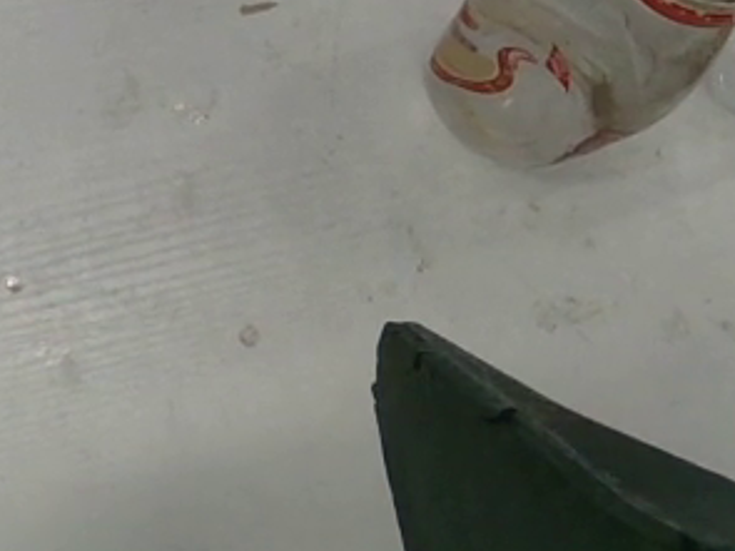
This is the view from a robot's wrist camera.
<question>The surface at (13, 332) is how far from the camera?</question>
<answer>roughly 333mm</answer>
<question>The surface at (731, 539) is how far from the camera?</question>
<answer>roughly 86mm</answer>
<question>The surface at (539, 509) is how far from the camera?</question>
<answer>roughly 102mm</answer>
